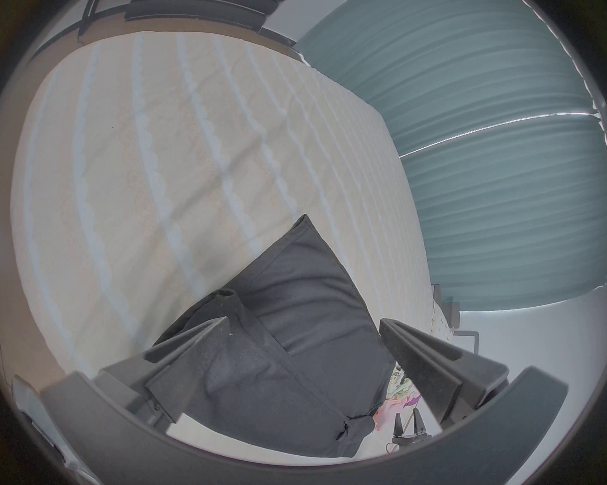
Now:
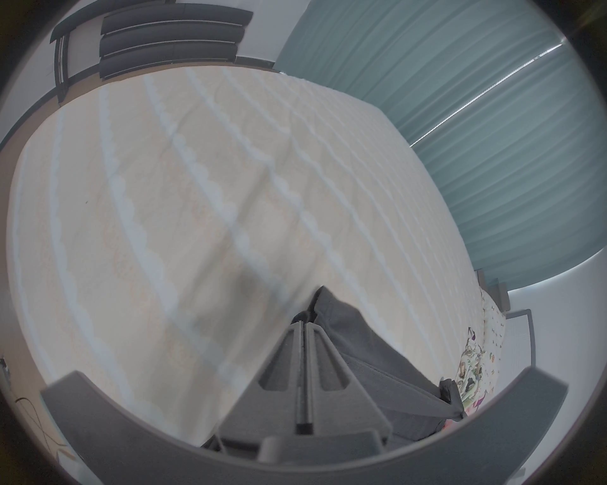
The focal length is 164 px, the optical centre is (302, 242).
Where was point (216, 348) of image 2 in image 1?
[189, 256]
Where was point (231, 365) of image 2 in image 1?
[197, 273]
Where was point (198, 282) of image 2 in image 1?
[189, 203]
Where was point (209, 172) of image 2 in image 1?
[214, 129]
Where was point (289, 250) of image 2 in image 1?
[260, 201]
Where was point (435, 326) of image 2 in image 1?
[376, 310]
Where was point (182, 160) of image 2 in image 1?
[196, 114]
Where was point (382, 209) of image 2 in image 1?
[348, 197]
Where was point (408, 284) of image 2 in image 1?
[357, 263]
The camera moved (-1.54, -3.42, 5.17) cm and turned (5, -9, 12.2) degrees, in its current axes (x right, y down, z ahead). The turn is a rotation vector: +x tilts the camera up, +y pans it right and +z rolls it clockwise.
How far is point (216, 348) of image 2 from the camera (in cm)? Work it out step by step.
Match in image 1: (189, 256)
Lens distortion: too large to triangulate
Depth ≈ 10.4 cm
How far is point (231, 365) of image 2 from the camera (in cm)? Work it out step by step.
Match in image 1: (197, 273)
Lens distortion: too large to triangulate
Depth ≈ 10.4 cm
